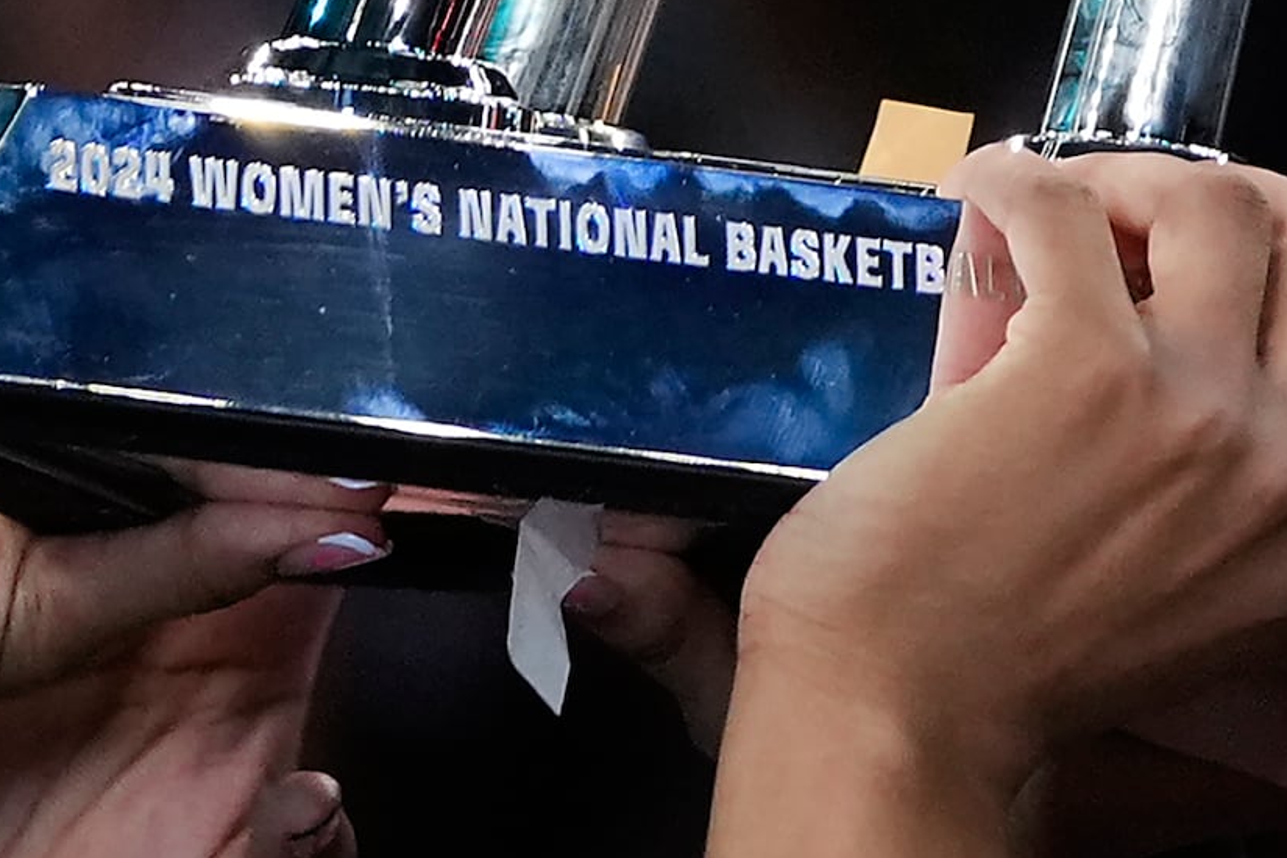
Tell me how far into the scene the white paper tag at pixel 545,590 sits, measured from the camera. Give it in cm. The white paper tag at pixel 545,590 sits about 66.1 cm away.
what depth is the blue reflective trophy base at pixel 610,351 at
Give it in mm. Maybe 607 mm.
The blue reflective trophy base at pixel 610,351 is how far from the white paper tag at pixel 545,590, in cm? Approximately 7.5 cm.
